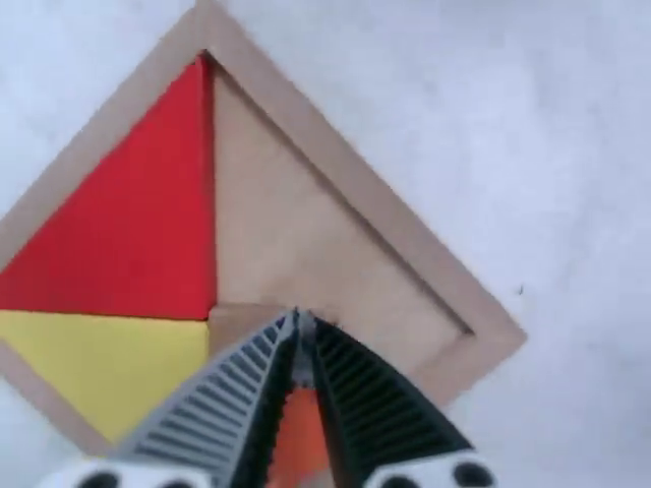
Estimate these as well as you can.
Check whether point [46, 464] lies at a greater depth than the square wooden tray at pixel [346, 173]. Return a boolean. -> True
